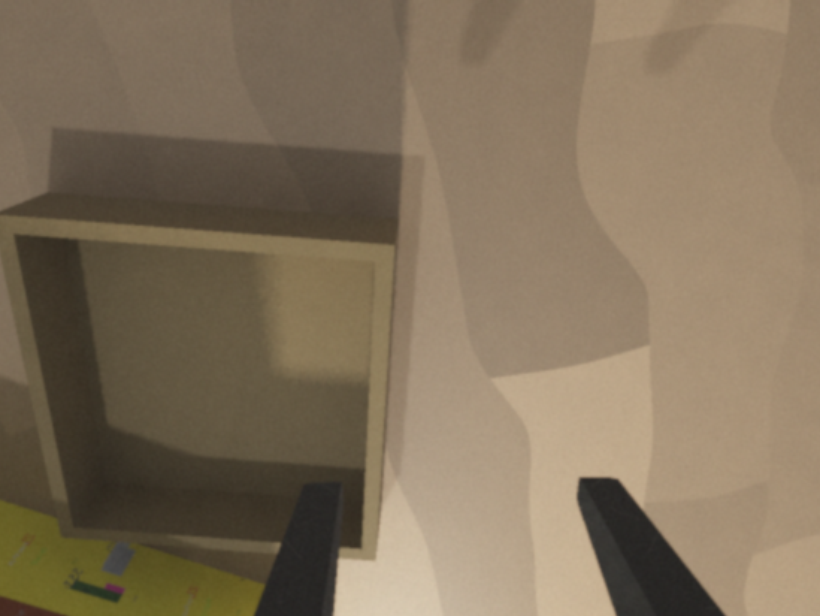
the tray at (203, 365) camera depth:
19.2 cm.
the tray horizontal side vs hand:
Left.
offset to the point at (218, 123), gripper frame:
5.4 cm left, 4.6 cm up, 9.1 cm forward.
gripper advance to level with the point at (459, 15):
8.8 cm.
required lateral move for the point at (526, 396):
Right.
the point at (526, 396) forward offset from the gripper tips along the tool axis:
8.8 cm.
